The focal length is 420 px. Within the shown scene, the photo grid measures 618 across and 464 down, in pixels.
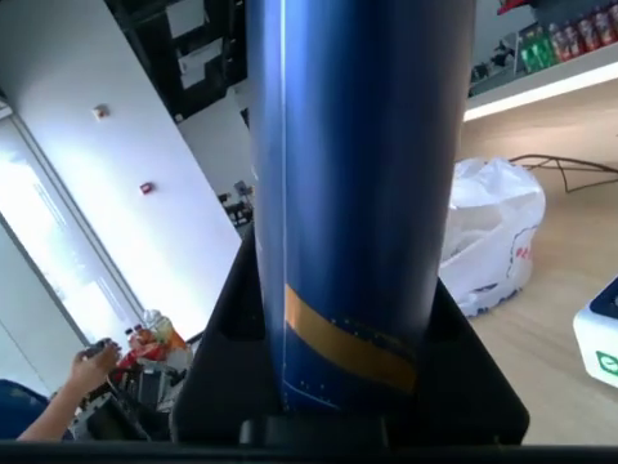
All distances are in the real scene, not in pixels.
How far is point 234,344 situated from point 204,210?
3.81 m

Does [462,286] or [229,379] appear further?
[462,286]

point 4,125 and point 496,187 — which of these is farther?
point 4,125

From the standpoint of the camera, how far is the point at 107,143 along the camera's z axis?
3.51m

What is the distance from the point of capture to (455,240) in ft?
1.96

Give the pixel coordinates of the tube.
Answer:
[354,181]

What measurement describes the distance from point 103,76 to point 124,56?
247 mm

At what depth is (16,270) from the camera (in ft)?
7.53

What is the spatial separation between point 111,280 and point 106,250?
268 millimetres

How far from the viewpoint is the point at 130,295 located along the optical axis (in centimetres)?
368.4

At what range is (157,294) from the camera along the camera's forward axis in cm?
375.3

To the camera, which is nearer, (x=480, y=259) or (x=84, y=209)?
(x=480, y=259)

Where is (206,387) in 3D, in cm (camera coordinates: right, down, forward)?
(-1.7, 2.6, 6.9)

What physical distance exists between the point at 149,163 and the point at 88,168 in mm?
515

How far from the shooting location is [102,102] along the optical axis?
3464 millimetres

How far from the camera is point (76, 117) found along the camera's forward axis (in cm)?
343.3

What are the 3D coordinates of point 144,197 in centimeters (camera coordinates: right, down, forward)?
(-146.0, -29.8, 363.0)

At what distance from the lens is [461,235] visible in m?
0.58
